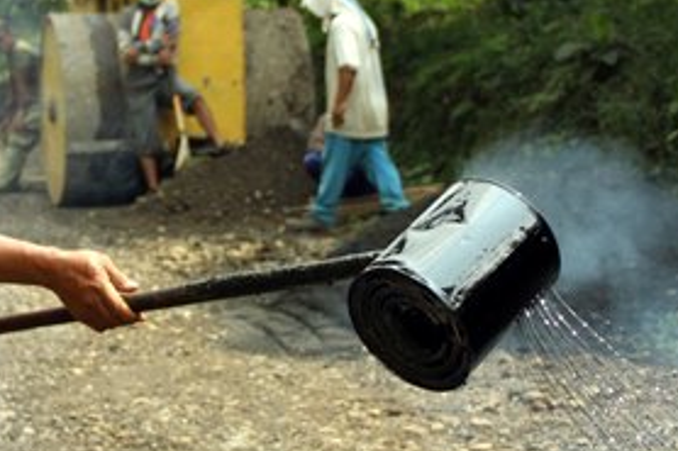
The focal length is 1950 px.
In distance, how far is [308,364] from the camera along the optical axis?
9.24m

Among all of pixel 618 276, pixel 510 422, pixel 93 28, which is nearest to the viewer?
pixel 510 422

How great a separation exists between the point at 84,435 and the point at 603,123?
533 centimetres

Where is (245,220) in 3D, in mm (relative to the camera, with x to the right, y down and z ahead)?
(-682, -36, 14233)

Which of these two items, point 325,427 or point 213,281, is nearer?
point 213,281

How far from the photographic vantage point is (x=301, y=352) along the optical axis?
9.53 m

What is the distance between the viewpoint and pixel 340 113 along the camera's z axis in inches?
487

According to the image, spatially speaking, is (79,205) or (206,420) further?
(79,205)

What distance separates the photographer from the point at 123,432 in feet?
25.8

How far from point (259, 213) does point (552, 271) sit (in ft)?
35.2

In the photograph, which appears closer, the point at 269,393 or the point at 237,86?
the point at 269,393

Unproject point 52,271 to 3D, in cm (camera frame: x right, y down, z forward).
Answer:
(-50, 8, 336)

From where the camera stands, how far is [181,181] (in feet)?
49.8

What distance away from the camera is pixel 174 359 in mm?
9417

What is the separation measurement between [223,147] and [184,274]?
3.58m

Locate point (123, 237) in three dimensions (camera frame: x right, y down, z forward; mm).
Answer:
(-1525, 84, 13778)

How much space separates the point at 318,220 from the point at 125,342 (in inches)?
133

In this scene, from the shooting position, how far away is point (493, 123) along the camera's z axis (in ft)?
45.3

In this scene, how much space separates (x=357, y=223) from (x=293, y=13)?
3949 millimetres

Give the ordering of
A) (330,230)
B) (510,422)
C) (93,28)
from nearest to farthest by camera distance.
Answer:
(510,422) → (330,230) → (93,28)

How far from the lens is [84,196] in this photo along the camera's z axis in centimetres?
1536

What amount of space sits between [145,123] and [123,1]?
63.2 inches

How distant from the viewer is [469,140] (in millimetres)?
14184
